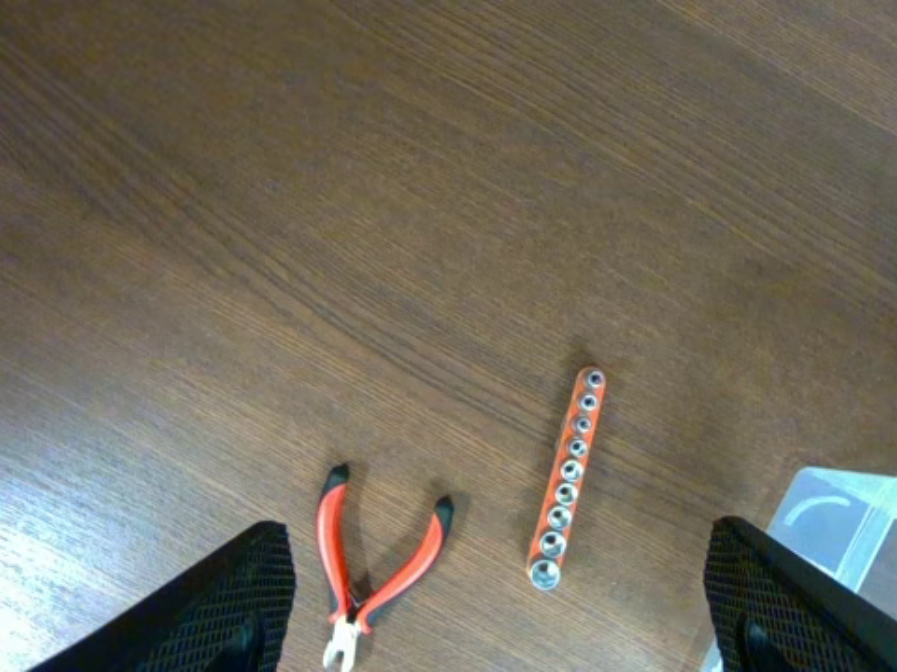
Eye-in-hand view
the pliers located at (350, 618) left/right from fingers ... Left by 8.3 cm
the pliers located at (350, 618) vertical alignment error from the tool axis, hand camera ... Down by 20.7 cm
